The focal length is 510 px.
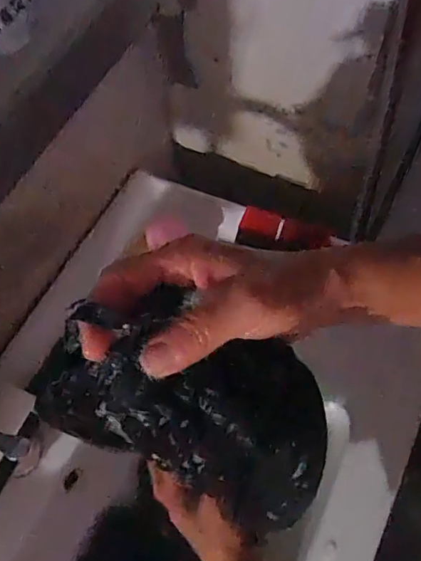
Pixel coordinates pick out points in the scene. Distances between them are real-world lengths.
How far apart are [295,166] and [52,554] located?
0.571m

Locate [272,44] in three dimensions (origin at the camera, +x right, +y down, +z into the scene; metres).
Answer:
(0.071, -0.257, 0.601)

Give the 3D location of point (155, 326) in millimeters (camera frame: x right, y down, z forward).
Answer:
(-28, 25, 265)

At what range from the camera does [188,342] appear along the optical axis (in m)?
0.266

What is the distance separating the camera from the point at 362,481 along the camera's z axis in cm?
49.6

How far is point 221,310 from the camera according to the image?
27.1 cm

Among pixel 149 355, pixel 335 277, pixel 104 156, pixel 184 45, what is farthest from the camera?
pixel 104 156

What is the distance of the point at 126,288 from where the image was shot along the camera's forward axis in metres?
0.266

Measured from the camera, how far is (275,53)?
1.988 ft

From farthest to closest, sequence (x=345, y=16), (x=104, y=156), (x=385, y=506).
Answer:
1. (x=104, y=156)
2. (x=345, y=16)
3. (x=385, y=506)

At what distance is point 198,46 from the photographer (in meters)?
0.638

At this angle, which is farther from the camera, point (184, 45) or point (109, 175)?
point (109, 175)

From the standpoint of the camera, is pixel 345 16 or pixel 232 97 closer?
pixel 345 16

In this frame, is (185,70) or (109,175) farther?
(109,175)

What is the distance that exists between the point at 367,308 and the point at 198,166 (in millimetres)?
534

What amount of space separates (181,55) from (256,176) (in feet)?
0.602

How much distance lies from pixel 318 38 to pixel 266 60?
65 mm

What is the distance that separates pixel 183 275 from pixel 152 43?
481mm

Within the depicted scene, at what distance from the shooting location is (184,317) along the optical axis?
26.9 cm

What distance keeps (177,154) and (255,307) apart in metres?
0.573

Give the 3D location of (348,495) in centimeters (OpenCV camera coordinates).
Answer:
(14.7, 22.8, 50.5)

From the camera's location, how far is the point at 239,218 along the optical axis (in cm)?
69.2

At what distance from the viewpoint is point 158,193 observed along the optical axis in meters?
0.735
